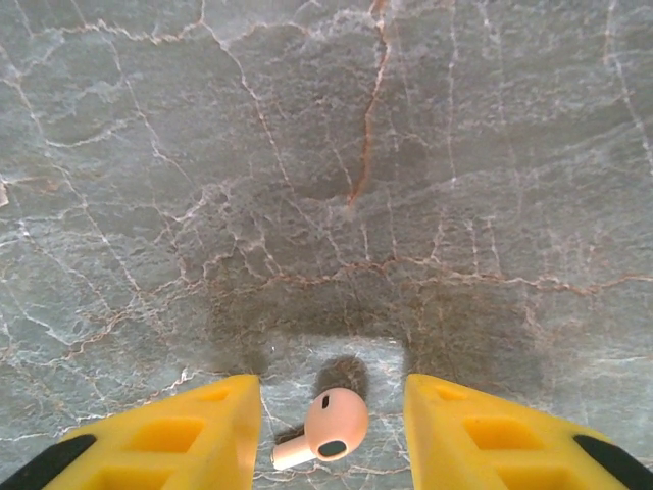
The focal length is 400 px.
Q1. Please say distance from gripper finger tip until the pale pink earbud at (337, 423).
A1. 0.7 centimetres.

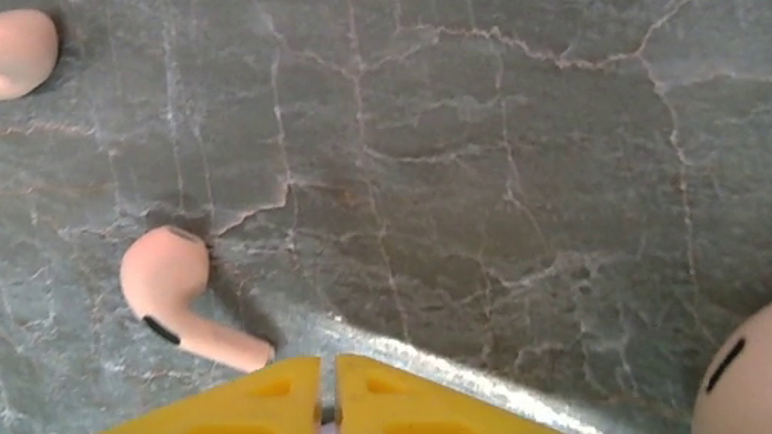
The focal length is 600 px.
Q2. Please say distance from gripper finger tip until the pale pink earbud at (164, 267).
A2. 3.5 centimetres.

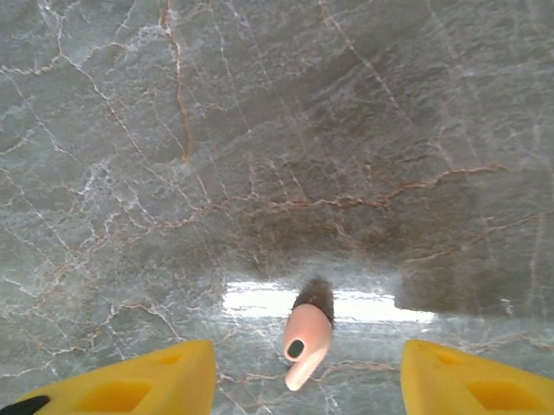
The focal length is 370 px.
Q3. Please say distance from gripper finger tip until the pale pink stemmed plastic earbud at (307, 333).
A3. 1.2 centimetres.

